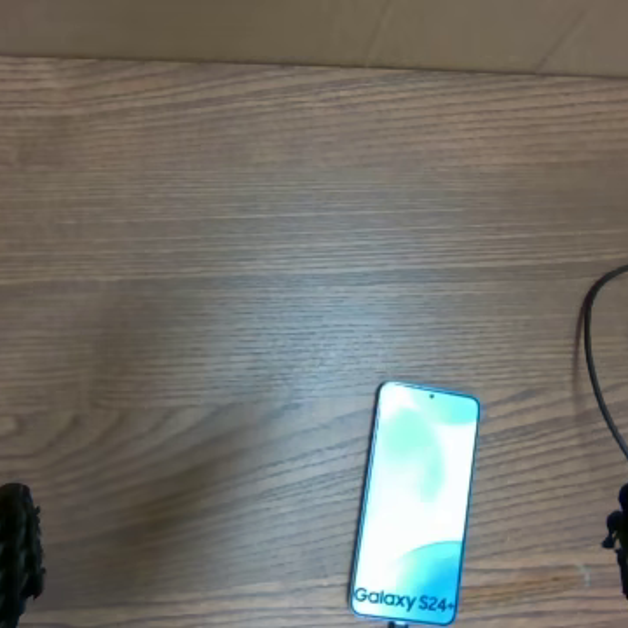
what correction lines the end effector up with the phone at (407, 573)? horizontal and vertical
right: 6.4 centimetres; down: 25.4 centimetres
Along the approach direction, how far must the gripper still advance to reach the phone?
approximately 19.7 centimetres
